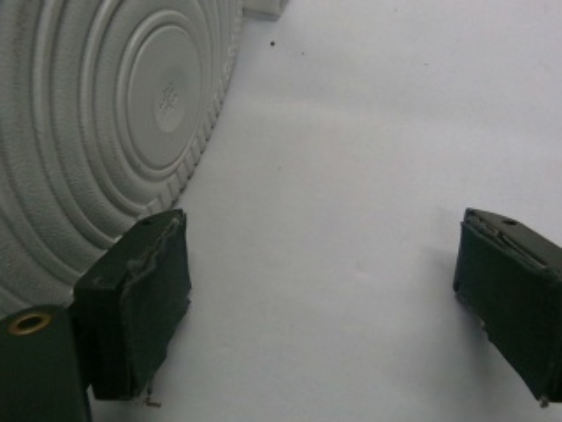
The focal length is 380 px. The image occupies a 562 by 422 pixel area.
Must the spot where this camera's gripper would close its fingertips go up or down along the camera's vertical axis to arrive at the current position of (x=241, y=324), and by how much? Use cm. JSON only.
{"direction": "down", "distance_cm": 2.4}

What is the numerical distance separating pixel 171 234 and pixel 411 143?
8.9 centimetres

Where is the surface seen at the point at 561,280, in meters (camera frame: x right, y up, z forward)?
(0.046, -0.011, 0.061)

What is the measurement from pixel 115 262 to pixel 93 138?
0.030 meters

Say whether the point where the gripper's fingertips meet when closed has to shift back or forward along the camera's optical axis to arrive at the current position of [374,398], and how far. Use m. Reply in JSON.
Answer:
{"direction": "back", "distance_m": 0.020}

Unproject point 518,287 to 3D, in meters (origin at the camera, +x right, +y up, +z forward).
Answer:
(0.044, -0.014, 0.070)

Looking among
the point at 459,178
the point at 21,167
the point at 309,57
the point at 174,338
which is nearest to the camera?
the point at 21,167

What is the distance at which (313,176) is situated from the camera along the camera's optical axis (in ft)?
0.407

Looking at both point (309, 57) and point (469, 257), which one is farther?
point (309, 57)

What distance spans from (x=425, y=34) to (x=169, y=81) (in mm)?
114

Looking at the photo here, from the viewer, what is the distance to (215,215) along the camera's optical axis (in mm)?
118

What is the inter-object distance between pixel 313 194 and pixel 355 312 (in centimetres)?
3.9

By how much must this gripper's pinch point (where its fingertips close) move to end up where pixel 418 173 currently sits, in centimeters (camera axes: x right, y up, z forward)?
(3.4, 1.9, 1.1)

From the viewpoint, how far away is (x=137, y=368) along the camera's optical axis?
64 millimetres

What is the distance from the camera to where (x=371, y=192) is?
0.396ft

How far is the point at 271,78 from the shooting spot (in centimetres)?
14.7

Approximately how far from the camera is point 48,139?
0.072m

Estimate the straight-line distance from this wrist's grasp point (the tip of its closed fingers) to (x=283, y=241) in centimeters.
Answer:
1.1

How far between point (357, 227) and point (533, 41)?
11.7 centimetres

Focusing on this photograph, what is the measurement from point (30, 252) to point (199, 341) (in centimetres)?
4.5

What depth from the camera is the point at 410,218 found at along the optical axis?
11.5 centimetres

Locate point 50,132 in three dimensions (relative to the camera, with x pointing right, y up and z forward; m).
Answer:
(-0.043, 0.015, 0.072)

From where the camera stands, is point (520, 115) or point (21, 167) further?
point (520, 115)

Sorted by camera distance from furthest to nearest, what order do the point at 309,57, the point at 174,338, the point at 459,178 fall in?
the point at 309,57
the point at 459,178
the point at 174,338

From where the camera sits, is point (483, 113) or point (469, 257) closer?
point (469, 257)

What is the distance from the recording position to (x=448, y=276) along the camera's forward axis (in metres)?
0.106

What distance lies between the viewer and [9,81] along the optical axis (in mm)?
63
